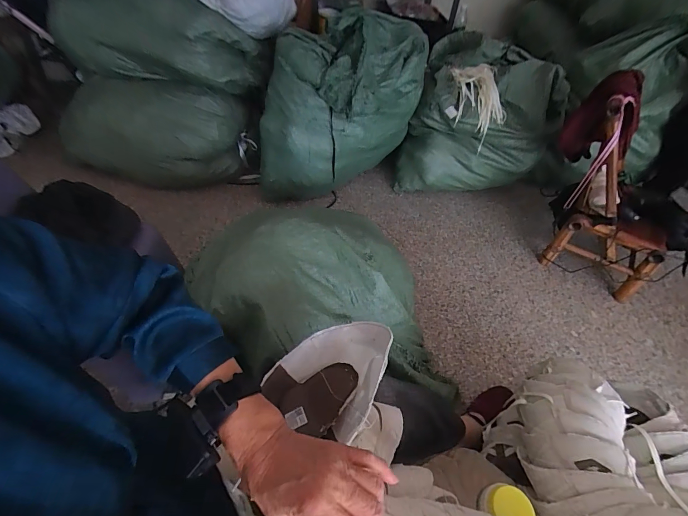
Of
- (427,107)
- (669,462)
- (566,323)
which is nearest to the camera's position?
(669,462)

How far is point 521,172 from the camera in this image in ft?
4.647

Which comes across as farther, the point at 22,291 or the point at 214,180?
the point at 214,180

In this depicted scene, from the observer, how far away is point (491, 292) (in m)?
1.180

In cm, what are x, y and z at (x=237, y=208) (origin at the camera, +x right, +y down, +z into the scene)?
(-44.7, -21.0, 140.5)

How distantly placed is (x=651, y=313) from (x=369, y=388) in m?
1.292

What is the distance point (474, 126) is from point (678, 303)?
973 millimetres

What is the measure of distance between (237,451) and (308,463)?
65 millimetres

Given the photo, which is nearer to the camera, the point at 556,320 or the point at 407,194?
the point at 556,320

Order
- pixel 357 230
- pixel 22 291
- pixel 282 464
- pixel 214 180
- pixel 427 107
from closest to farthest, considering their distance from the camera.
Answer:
pixel 22 291, pixel 282 464, pixel 357 230, pixel 427 107, pixel 214 180

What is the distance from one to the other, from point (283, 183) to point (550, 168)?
1.099m

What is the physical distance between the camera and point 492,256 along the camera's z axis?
1303 millimetres

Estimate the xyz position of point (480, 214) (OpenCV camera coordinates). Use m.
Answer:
(0.592, -0.188, 1.449)

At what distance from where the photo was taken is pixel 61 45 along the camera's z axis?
56.82 inches

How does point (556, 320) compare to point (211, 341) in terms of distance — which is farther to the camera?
point (556, 320)

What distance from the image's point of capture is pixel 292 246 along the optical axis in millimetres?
691

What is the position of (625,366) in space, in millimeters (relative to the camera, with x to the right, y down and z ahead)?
(864, 334, 1023)

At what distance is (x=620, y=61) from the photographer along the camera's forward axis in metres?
1.263

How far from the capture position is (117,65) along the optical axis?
1390 mm

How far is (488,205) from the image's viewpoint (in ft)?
4.853

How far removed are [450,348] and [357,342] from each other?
0.639 m

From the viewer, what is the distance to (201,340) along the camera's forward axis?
0.337 metres
